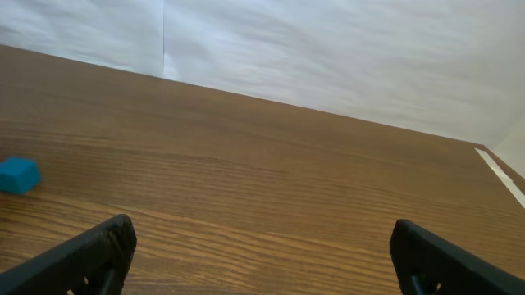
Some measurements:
Compared with the jaws, is the small blue cube on the left or the right? Answer: Left.
How far forward is the small blue cube, measured from the fingertips along where the gripper points (centimeters)? Answer: Approx. 15.5 cm.
